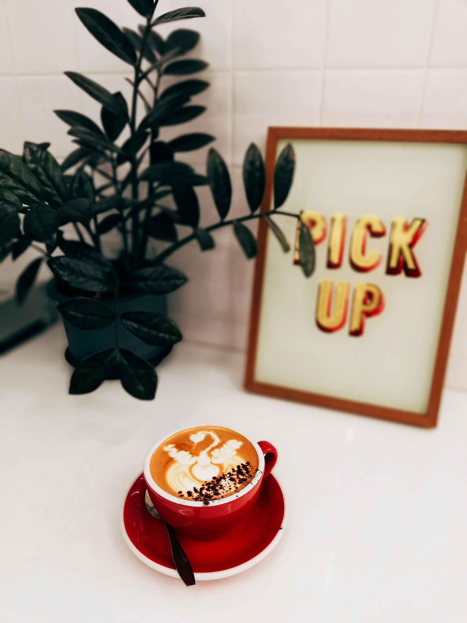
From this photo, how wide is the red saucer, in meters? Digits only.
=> 0.139
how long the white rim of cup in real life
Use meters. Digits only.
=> 0.100
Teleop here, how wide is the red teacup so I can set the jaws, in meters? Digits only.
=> 0.095
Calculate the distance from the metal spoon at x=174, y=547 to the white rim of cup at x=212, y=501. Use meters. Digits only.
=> 0.056
